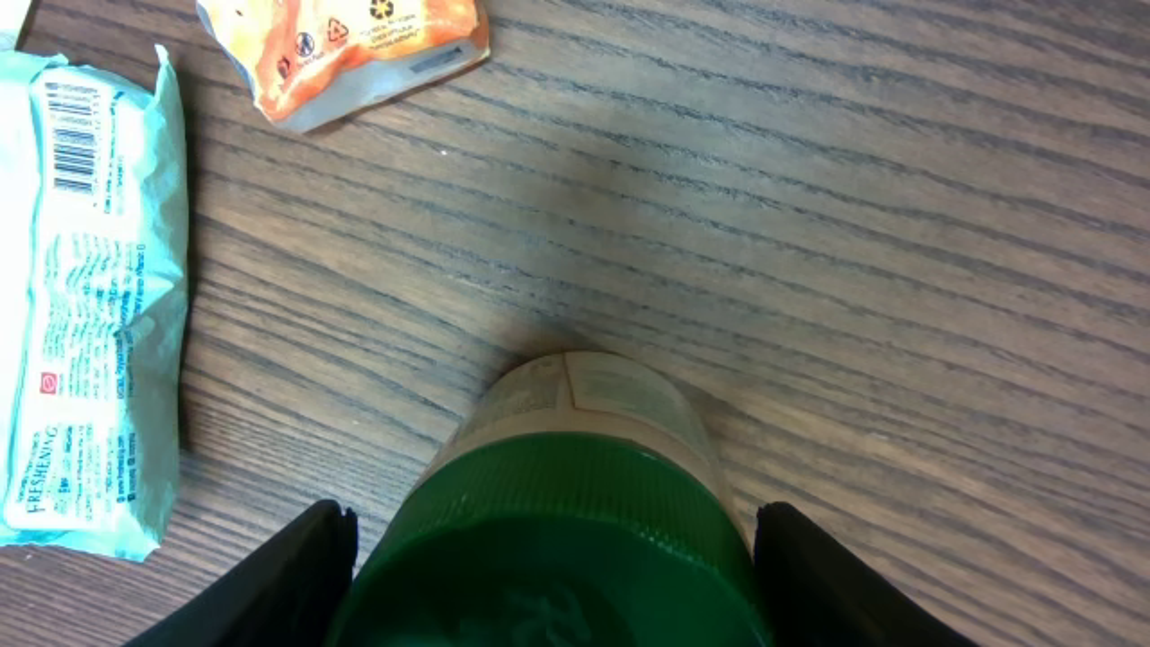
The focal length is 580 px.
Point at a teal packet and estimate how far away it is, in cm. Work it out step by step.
Location: (94, 173)
Opposite edges: (94, 69), (94, 552)
Apparent size = 552 - 69 = 483 px
Actual size ≈ 11.4 cm
Depth = focal length · actual size / apparent size = 580 · 11.4 / 483 = 13.7 cm
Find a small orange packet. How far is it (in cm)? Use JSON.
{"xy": [329, 54], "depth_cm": 11.6}
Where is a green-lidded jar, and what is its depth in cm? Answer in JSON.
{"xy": [565, 545], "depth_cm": 6.8}
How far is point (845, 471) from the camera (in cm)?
15.9
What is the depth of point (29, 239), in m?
0.135
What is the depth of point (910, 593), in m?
0.165
